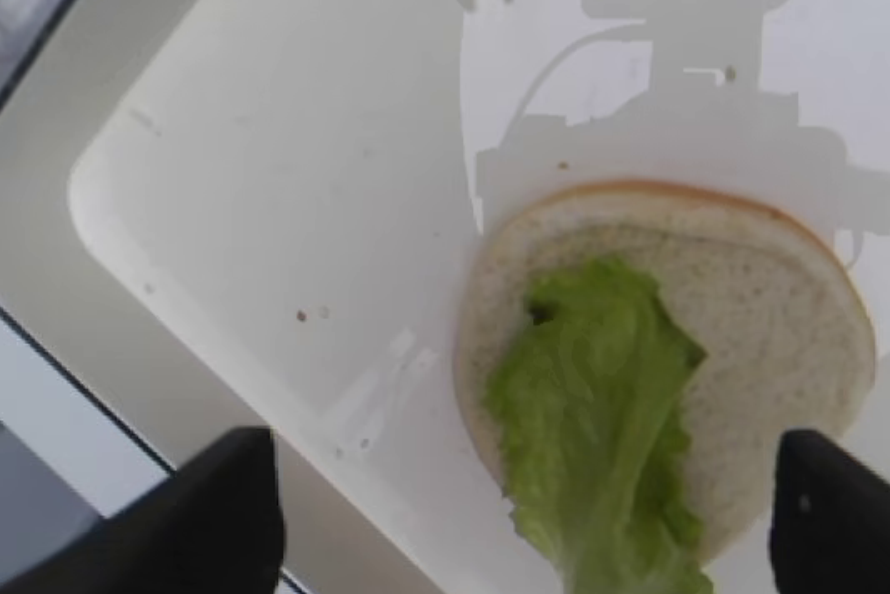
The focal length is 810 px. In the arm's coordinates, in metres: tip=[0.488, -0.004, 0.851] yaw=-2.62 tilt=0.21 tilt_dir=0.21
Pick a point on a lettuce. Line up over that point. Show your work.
Lettuce: at (584, 392)
Spot straight below the gripper: (573, 356)
Error right in the picture ≈ 0.003 m
Error up in the picture ≈ -0.007 m
Picture right, in the arm's axes = (cos(yaw), sin(yaw)) = (cos(-2.62), sin(-2.62)) = (-0.867, -0.498)
Picture up, in the arm's axes = (-sin(yaw), cos(yaw)) = (0.498, -0.867)
Move = error right · picture right + error up · picture up = 0.003 · (-0.867, -0.498) + (-0.007) · (0.498, -0.867) = (-0.006, 0.005) m
New position = tip + move = (0.488, -0.004) + (-0.006, 0.005) = (0.482, 0.001) m
Distance to move = √((-0.006)² + 0.005²) = 0.008 m
Lined up before moving (within 0.02 m)? 0.008 < 0.02, so yes
